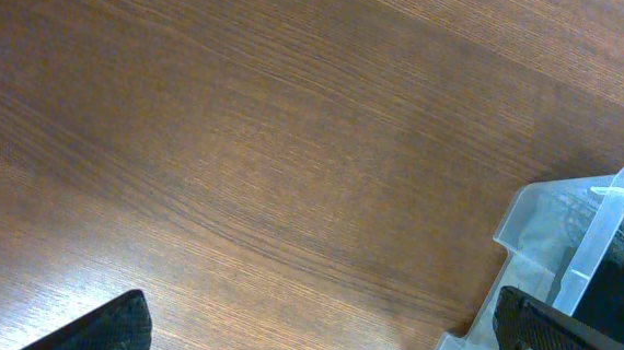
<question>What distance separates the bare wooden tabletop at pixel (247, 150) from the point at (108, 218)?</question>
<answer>15.0 centimetres</answer>
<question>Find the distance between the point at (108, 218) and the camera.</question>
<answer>34.7 centimetres</answer>
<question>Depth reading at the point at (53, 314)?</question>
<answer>34.9 centimetres</answer>
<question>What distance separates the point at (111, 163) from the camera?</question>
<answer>34.7 centimetres</answer>
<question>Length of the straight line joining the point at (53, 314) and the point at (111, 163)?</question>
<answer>15.9 centimetres</answer>
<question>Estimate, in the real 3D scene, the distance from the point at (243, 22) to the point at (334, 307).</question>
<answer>29.1 centimetres</answer>
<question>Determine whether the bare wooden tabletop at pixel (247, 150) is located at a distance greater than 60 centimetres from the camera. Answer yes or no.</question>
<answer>no</answer>
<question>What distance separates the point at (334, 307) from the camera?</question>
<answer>34.7 centimetres</answer>
